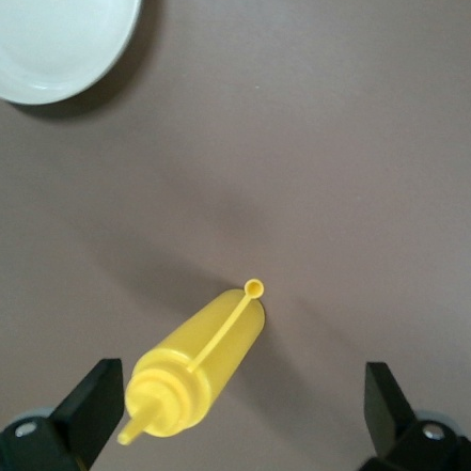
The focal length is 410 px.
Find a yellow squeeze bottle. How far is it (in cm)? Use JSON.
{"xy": [176, 383], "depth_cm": 21.6}
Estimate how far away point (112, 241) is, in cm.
37.9
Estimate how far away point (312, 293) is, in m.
0.350
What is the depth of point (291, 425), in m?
0.367
